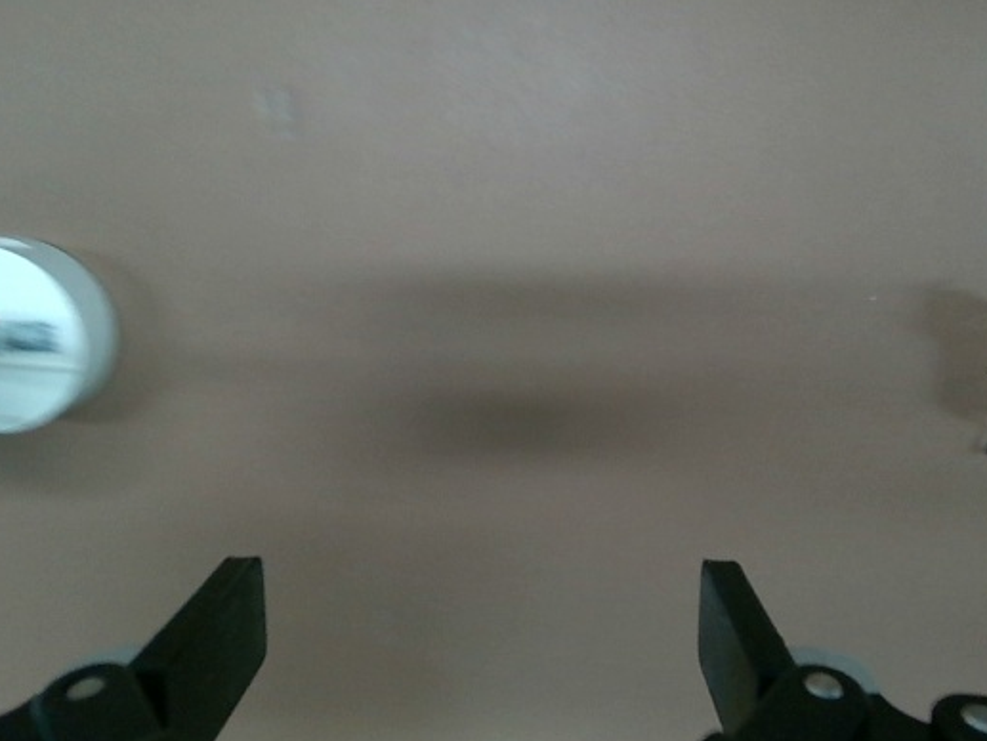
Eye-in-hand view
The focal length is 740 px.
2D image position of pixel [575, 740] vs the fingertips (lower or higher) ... lower
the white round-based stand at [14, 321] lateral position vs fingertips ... 30.8 cm left
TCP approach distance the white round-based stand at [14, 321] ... 28.9 cm
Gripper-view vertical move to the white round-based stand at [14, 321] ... up
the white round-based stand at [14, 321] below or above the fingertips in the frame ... above
